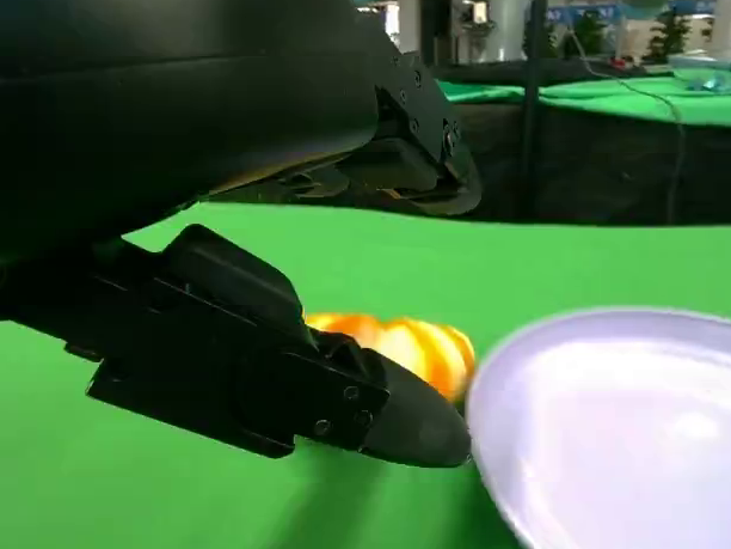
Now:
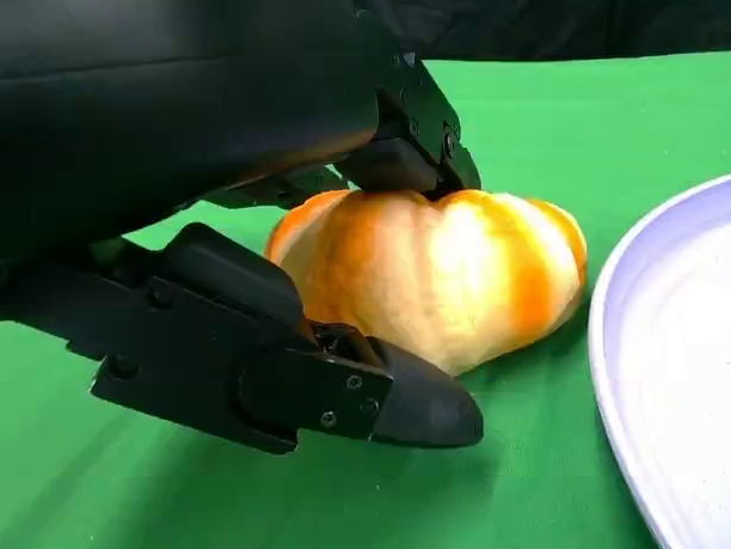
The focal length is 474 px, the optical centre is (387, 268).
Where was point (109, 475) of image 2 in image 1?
[165, 496]
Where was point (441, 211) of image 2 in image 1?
[387, 332]
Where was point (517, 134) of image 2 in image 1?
[441, 277]
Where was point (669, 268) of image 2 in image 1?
[520, 371]
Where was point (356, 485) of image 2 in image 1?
[332, 495]
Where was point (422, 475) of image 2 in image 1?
[372, 488]
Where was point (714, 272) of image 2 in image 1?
[547, 374]
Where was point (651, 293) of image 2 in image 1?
[509, 385]
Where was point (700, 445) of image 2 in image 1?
[527, 468]
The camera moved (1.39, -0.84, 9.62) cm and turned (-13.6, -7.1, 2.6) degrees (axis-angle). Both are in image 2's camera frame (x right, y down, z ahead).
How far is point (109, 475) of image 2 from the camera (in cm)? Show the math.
In image 1: (165, 496)
Lens distortion: small
With the camera's turn undone = (165, 496) rotated by (13.6, 7.1, -2.6) degrees = (254, 370)
Shift in x = 254 - 109 = 145 px
Pixels from centre = 254 - 387 = -133 px
Depth = (focal length * move right - pixels from centre * move ahead) / shift = (474 * 1.39 - (-133) * 9.62) / 145 = (658.86 - (-1279.46)) / 145 = 1938.32 / 145 = 13.4 cm
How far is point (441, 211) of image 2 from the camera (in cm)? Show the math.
In image 1: (387, 332)
Lens distortion: small
With the camera's turn undone = (387, 332) rotated by (13.6, 7.1, -2.6) degrees = (447, 217)
Shift in x = 447 - 441 = 6 px, too small to triangulate
Depth ~ 12.7 cm
